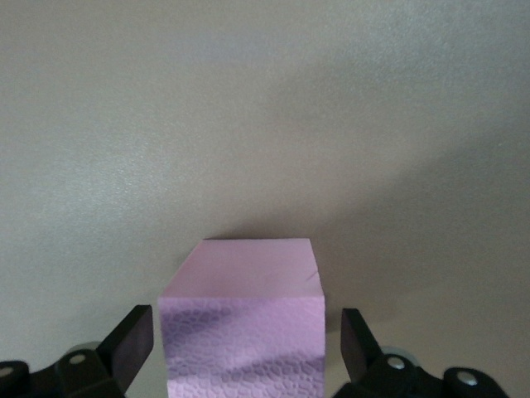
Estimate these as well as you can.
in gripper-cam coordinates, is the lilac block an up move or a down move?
Up.
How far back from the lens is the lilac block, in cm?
11.1 centimeters.
